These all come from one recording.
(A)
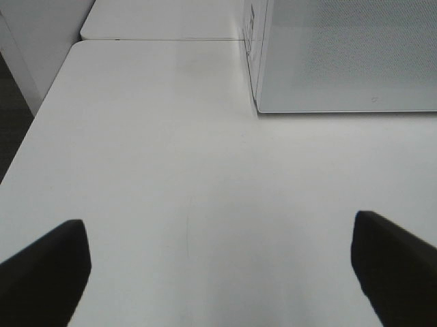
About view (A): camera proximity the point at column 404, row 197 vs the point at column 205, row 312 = The point at column 205, row 312.
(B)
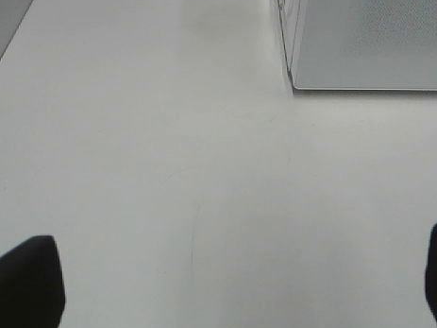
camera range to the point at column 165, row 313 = 36 centimeters.
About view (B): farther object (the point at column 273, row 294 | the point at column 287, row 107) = The point at column 287, row 107.
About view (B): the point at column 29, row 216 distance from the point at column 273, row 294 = 22 centimeters.
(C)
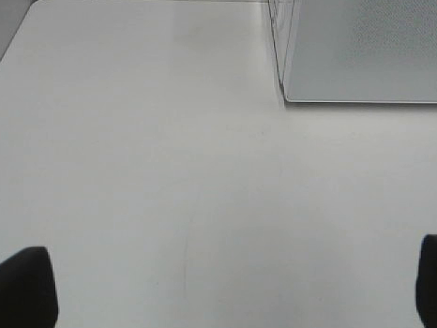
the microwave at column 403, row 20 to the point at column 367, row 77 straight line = 7 centimeters.
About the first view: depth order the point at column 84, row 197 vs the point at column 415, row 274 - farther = The point at column 84, row 197.
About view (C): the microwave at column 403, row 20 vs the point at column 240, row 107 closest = The microwave at column 403, row 20.
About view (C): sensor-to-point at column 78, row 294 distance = 37 centimeters.
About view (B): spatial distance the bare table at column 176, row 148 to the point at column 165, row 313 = 16 centimeters.
